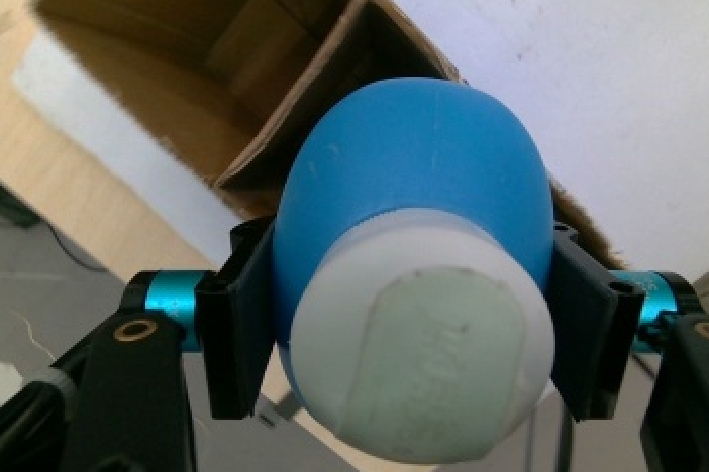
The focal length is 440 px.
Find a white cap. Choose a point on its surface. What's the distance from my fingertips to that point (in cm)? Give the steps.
Where the fingertips would meet: at (397, 267), depth ≈ 11.4 cm
White cap: at (423, 325), depth ≈ 6.2 cm
Forward = object depth - fingertip depth = 6.2 - 11.4 = -5.2 cm
Right of the fingertips ≈ -0.1 cm
Down from the fingertips ≈ 0.5 cm
Distance = √(forward² + right² + down²) = √((-5.2)² + (-0.1)² + 0.5²) = 5.2 cm
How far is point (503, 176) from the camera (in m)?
0.086
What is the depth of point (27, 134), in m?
0.377
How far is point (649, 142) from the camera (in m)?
0.312
